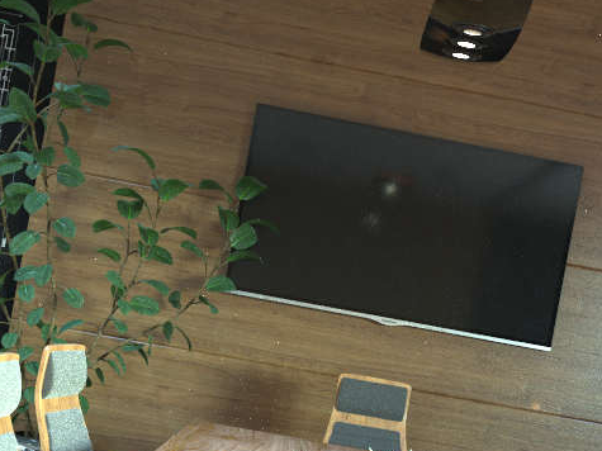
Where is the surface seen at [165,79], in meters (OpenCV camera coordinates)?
(-0.81, -0.88, 7.01)

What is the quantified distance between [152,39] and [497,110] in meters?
2.14

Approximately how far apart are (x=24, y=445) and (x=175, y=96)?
2.25 metres

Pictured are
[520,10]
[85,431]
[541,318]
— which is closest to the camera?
[520,10]

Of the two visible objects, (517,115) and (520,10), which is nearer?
(520,10)

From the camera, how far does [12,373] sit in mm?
3694

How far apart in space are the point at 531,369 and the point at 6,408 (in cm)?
395

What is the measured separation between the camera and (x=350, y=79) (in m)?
6.98

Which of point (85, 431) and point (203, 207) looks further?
point (203, 207)

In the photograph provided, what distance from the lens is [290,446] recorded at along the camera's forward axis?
16.6ft

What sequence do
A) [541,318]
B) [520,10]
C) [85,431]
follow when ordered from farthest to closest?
[541,318] → [85,431] → [520,10]

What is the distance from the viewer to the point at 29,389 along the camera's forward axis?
6.20 m

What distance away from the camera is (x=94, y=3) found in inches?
278

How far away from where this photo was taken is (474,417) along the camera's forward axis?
22.3 feet

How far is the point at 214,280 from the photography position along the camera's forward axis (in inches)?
263

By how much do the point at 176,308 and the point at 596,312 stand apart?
257 centimetres

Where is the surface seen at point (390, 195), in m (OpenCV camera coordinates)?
(0.55, -0.18, 6.85)

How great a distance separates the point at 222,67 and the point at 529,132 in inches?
75.4

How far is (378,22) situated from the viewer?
6996mm

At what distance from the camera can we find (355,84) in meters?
6.97

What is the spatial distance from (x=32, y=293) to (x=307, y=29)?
7.49 ft

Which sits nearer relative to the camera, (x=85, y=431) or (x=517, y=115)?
(x=85, y=431)

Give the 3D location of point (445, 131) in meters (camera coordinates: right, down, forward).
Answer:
(0.89, -0.58, 6.94)
